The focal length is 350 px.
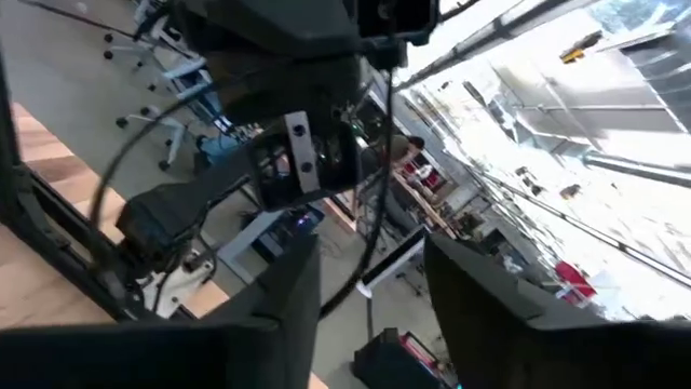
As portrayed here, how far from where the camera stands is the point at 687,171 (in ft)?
9.007

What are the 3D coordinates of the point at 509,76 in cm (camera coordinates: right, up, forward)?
(187.2, 132.1, 394.2)

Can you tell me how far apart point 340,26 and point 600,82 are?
3.587 metres

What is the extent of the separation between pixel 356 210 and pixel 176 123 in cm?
158.9

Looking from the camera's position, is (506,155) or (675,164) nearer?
(675,164)

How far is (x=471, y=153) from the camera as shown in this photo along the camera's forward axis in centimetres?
424.8

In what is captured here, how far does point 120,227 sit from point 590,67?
137.46 inches

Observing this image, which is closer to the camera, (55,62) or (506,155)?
(55,62)

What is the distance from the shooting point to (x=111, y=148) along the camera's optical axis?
1990 mm

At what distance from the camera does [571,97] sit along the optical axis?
337.5 cm

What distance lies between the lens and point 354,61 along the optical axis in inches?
6.04

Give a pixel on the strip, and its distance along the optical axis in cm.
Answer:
(302, 152), 18.1 cm

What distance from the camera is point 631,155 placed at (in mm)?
3302

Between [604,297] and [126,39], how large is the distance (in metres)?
5.336

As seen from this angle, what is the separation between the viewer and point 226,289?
2.077m

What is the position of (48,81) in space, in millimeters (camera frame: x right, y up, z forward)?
(-1694, 633, 1975)

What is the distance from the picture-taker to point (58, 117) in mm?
1844

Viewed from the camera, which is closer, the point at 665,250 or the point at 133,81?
the point at 133,81
